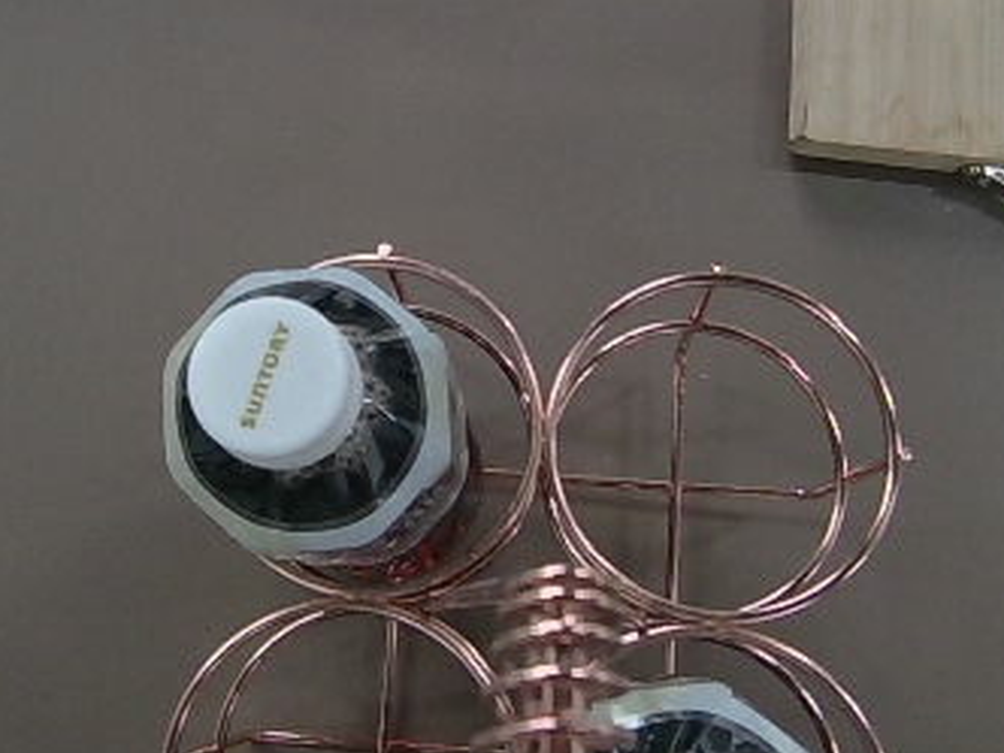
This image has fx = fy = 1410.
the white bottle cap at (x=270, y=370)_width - 3 cm
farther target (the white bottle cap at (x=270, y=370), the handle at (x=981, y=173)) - the handle
